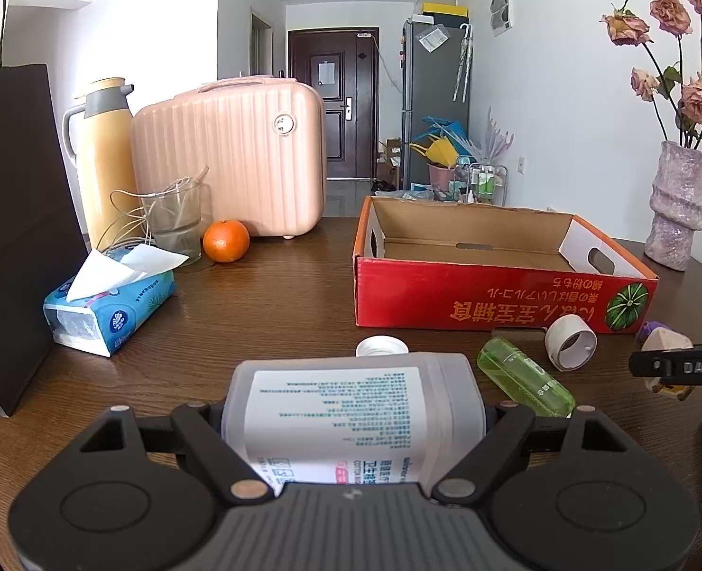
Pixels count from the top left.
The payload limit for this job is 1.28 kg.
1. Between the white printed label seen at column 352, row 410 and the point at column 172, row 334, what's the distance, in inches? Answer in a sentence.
I'd say 11.0 inches.
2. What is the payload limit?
The payload limit is 1.28 kg.
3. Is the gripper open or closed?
The gripper is open, with its jaws apart.
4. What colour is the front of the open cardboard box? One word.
Red
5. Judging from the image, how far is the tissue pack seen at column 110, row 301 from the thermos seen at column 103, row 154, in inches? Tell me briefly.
Close to 13.8 inches.
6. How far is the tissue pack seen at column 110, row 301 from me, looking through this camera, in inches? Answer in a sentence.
The camera is 11.1 inches from the tissue pack seen at column 110, row 301.
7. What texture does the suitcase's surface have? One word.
Ribbed
